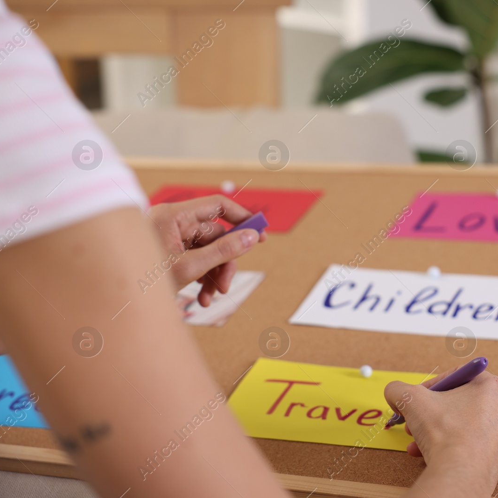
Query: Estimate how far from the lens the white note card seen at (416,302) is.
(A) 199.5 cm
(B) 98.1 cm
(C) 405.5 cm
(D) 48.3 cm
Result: (B) 98.1 cm
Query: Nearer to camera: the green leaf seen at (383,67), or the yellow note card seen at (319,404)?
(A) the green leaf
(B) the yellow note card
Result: (B) the yellow note card
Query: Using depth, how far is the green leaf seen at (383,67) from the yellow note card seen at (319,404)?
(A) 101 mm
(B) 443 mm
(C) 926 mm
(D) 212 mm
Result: (C) 926 mm
